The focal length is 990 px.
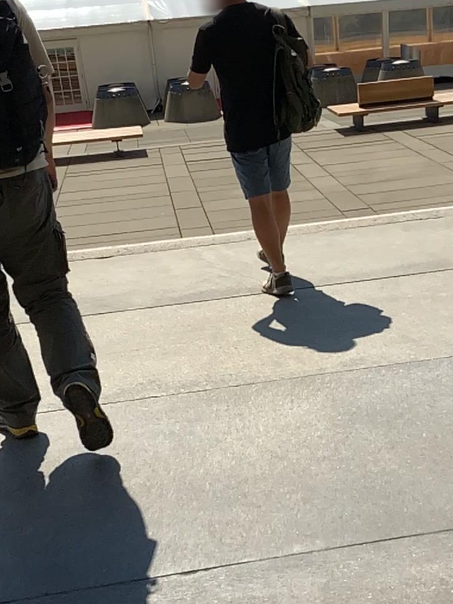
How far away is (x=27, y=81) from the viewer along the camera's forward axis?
3.12 metres

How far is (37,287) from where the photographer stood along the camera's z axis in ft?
11.3

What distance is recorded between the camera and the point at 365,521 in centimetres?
278

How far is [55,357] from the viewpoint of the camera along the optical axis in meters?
3.44

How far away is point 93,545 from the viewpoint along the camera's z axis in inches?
111

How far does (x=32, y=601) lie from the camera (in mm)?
2568

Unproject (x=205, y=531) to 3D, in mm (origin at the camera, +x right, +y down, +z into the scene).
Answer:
(-61, 667, 2860)

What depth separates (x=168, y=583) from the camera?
2.58 meters

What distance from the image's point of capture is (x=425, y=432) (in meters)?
3.34

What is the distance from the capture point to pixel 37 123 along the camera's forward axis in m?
3.17
